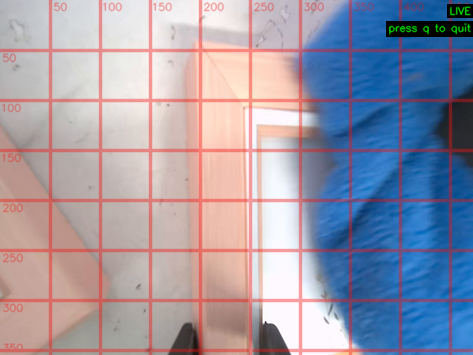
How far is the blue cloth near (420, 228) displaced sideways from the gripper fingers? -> 5.6 centimetres to the right.
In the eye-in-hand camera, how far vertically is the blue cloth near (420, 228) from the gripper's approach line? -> 4.6 centimetres up.
